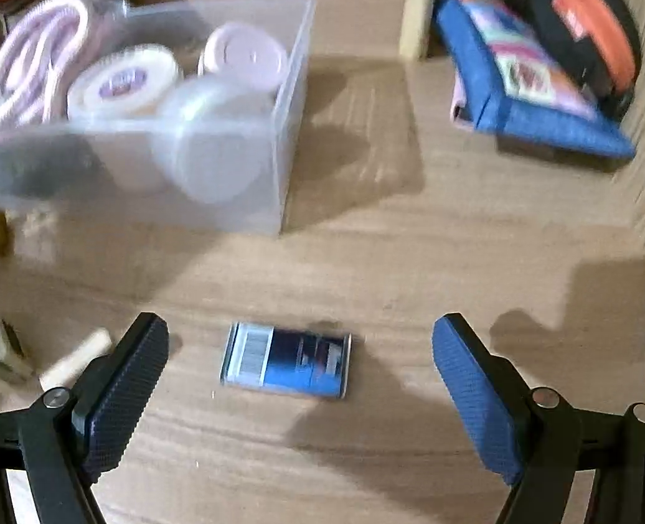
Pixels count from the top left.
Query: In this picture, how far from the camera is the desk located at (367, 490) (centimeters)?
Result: Approximately 12.6 centimeters.
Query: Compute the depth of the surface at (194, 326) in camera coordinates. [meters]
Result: The camera is 0.165 meters from the surface at (194, 326).
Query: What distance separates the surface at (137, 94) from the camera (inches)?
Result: Approximately 6.4 inches.
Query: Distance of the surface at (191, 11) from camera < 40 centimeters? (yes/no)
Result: yes
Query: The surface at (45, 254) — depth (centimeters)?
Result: 18.4 centimeters, roughly.
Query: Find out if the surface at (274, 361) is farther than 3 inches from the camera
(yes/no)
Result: yes
